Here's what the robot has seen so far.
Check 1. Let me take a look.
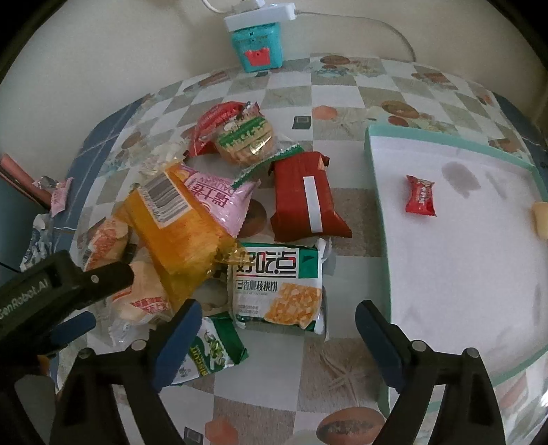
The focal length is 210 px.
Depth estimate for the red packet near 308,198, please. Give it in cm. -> 14.8 cm
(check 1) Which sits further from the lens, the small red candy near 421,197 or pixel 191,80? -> Pixel 191,80
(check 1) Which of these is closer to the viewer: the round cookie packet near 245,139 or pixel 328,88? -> The round cookie packet near 245,139
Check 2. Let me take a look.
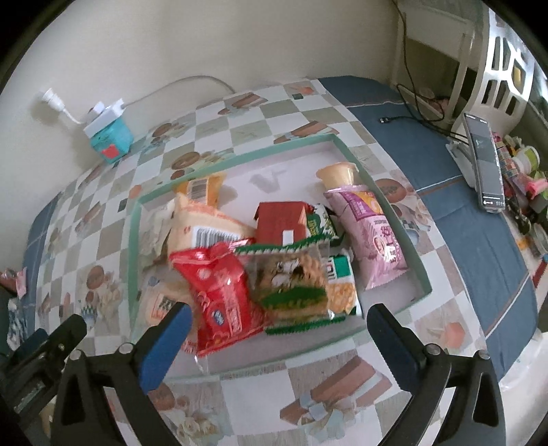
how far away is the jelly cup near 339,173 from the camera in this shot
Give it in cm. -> 20.4 cm
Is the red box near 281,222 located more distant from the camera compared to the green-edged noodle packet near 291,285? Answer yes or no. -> Yes
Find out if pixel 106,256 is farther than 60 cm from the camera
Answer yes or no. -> No
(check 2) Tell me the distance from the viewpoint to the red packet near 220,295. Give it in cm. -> 13.1 cm
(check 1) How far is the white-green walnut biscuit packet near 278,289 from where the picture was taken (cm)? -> 12.5 cm
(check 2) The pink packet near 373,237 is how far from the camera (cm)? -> 16.5 cm
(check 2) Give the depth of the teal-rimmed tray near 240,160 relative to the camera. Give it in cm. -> 25.1 cm
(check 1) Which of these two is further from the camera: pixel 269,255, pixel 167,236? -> Pixel 269,255
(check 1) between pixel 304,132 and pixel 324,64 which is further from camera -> Pixel 324,64
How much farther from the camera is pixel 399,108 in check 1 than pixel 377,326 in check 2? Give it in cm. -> 12.4 cm
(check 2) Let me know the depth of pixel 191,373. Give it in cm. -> 16.8 cm
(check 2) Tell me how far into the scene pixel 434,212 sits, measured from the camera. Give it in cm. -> 21.4 cm
